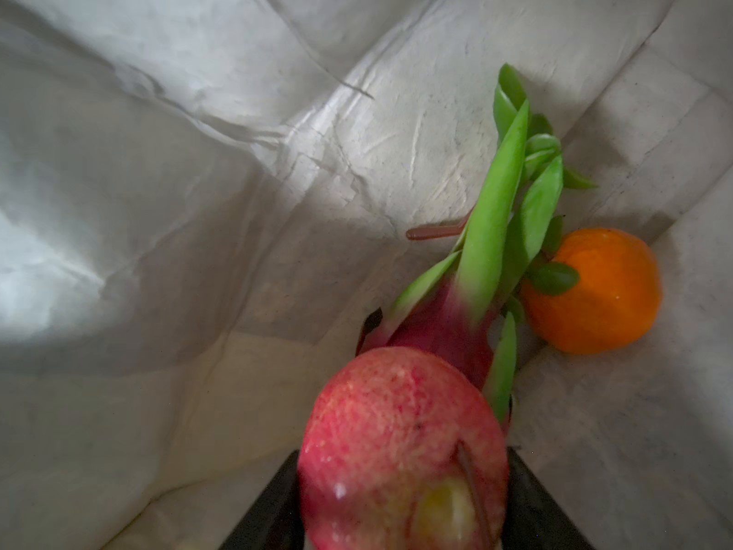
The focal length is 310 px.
**Question:** In terms of depth, which comes first from the camera: the red apple @ x=402, y=443 or the spot at x=549, y=337?
**Answer:** The red apple @ x=402, y=443.

**Question:** How far does the camera sit from the spot at x=98, y=235? In metres, please. No need to be exact.
**Answer:** 0.09 metres.

**Question:** Depth to the spot at x=358, y=216, please. In metres, please. No need to be exact.
**Answer:** 0.15 metres.

**Question:** Guess how far the spot at x=372, y=504 is from the lens. In metres, please. No need to be exact.
**Answer:** 0.07 metres.

**Question:** Tell me the distance from the viewpoint to the spot at x=99, y=129. In metres, please. No need to be exact.
**Answer:** 0.08 metres.

**Question:** Is the spot at x=95, y=492 less than 0.2 metres away from where the picture was taken? Reply YES or NO.
**Answer:** YES.

**Question:** how far is the spot at x=358, y=216 from the red apple @ x=402, y=443 in real life
In metres, please. No need to be exact.
**Answer:** 0.11 metres.

**Question:** Estimate the camera's range to the spot at x=47, y=120. In metres, please. No need to be exact.
**Answer:** 0.07 metres.

